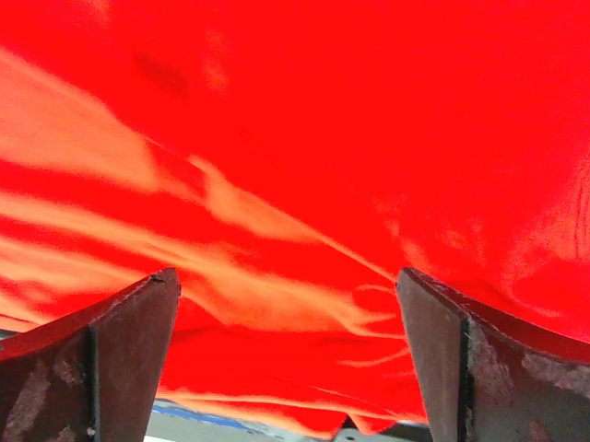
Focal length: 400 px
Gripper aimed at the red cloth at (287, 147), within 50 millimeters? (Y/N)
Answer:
Y
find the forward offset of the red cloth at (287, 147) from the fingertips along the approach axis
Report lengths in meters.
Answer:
0.037 meters
